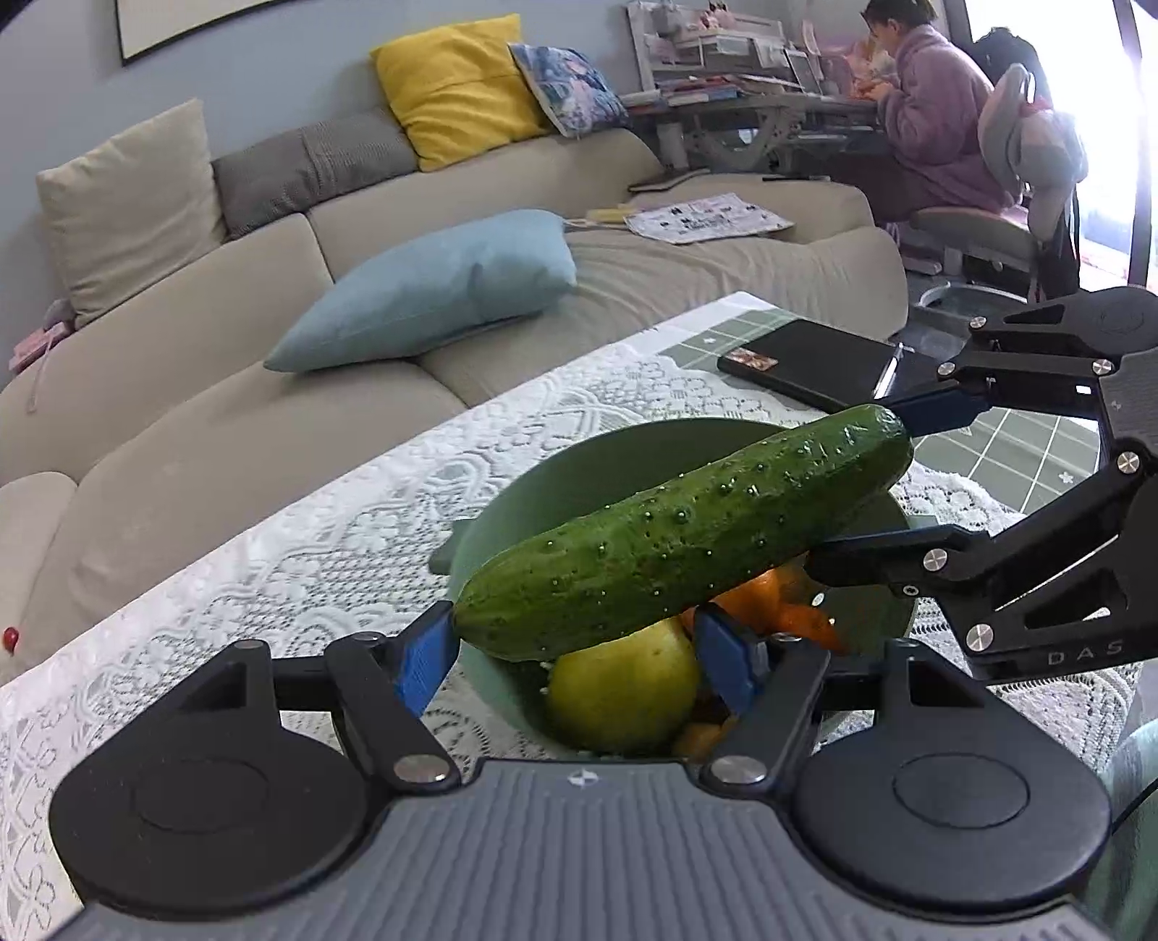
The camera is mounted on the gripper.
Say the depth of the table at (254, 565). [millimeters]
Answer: Approx. 393 mm
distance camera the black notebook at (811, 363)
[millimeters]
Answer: Approx. 460 mm
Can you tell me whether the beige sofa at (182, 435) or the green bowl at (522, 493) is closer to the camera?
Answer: The green bowl
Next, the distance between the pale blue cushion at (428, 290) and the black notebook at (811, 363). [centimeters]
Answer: Approx. 47.7 cm
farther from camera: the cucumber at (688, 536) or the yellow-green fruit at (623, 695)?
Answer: The yellow-green fruit
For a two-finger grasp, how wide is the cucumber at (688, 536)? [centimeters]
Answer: Approx. 3.5 cm
